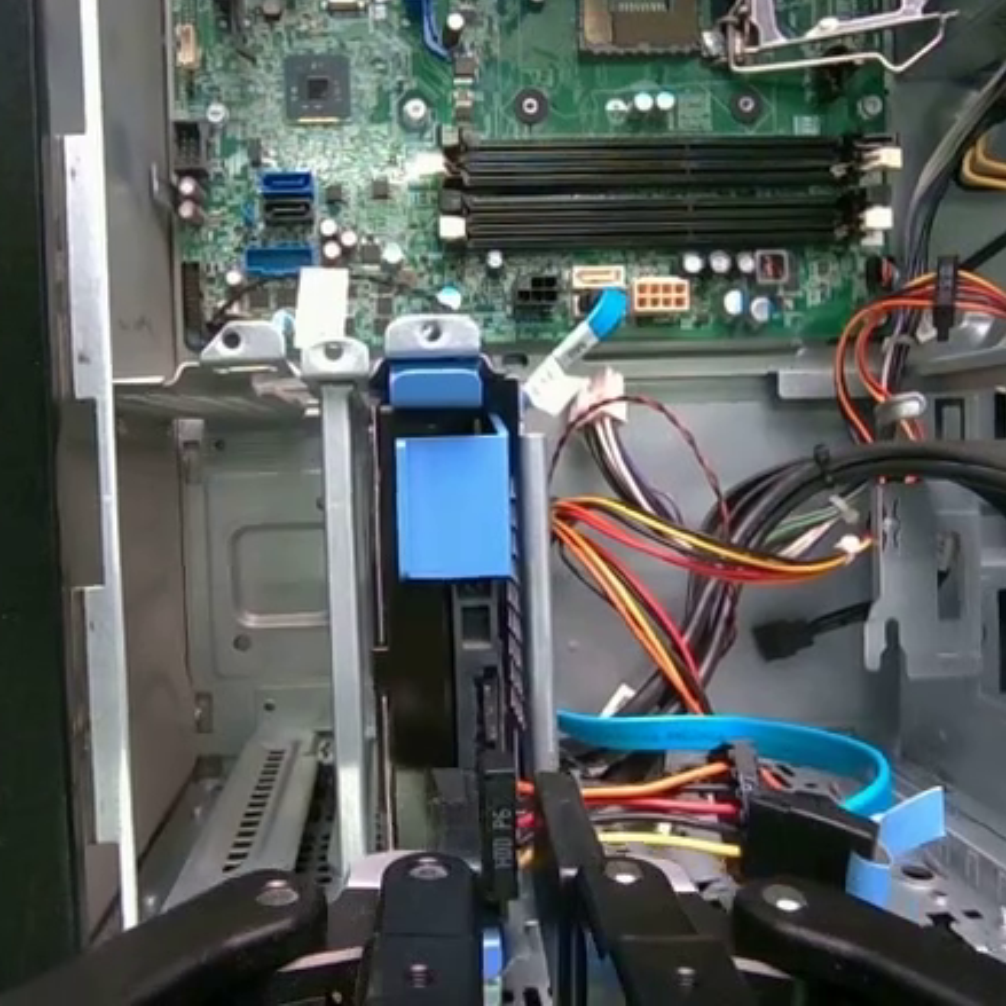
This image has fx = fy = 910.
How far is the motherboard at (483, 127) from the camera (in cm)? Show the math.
Actual size ≈ 24.2 cm
Edge pixels: (175, 127), (883, 127)
Size in the image = 883 − 175 = 708 px
Depth = focal length × actual size ÷ size in the image = 910 × 24.2 ÷ 708 = 31.1 cm
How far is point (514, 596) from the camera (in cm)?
17.6
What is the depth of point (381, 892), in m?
0.110
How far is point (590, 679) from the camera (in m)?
0.325
